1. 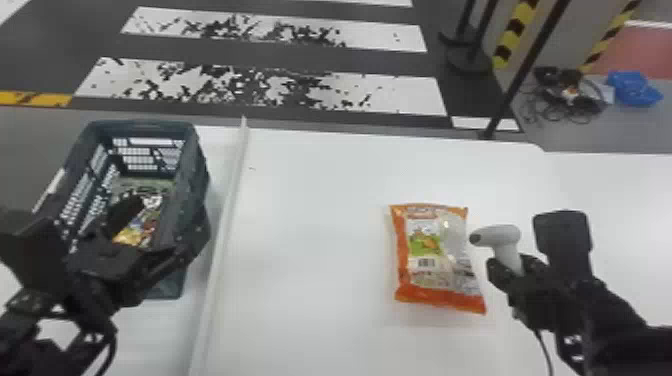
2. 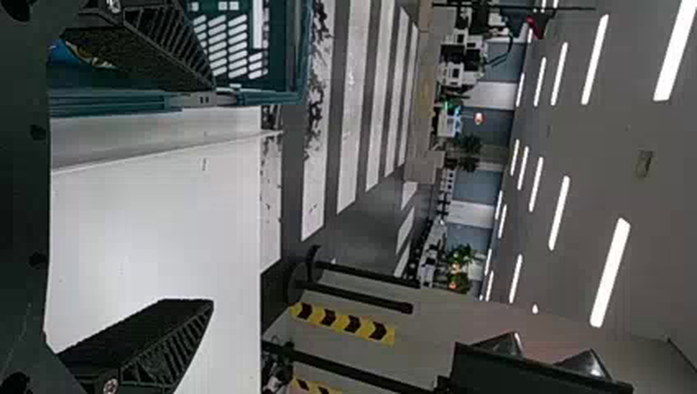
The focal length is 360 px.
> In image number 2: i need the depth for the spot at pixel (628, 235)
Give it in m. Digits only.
3.42
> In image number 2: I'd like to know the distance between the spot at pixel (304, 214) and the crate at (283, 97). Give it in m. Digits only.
2.36
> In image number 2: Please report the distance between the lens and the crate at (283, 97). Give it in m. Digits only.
0.36
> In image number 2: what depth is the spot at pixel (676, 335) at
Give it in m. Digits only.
2.52
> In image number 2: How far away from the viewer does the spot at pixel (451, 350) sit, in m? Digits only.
2.38
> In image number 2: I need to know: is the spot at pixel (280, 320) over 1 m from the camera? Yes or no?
yes
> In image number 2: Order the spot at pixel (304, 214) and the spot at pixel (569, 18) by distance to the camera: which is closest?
spot at pixel (304, 214)
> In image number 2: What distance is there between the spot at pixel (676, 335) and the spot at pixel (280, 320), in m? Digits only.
2.83
